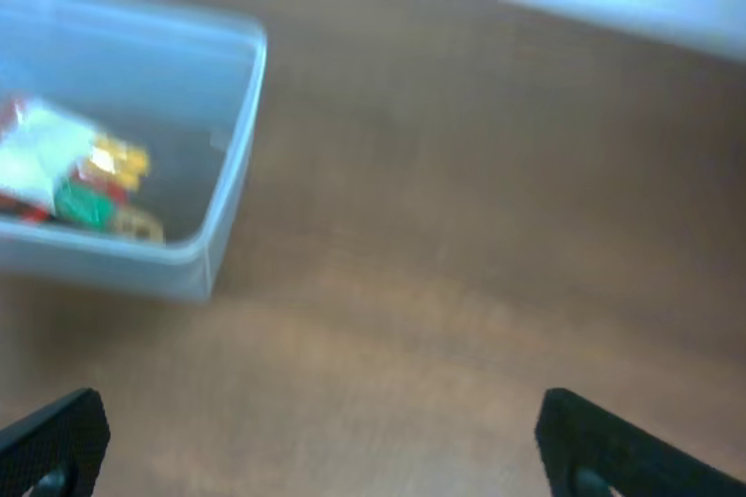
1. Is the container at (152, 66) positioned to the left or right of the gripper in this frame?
I'm going with left.
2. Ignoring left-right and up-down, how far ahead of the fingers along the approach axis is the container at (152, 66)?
31cm or so.
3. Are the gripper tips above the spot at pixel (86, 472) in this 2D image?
Yes.
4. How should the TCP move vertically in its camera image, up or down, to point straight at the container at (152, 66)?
The answer is up.
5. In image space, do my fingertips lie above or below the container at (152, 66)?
The fingertips appear below the container at (152, 66) in the photo.
